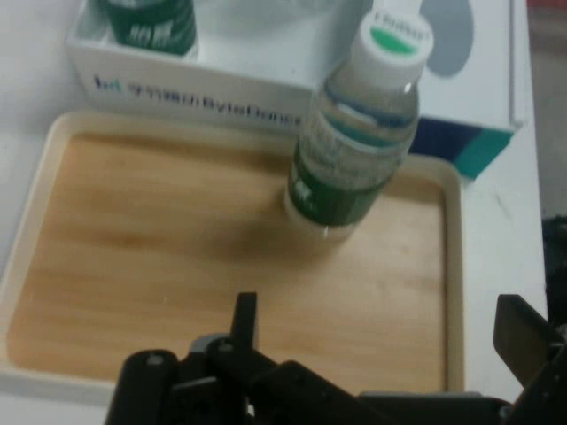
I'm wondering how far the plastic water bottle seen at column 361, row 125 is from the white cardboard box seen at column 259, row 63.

211 millimeters

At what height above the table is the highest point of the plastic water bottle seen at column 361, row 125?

190 millimeters

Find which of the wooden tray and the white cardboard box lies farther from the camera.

The white cardboard box

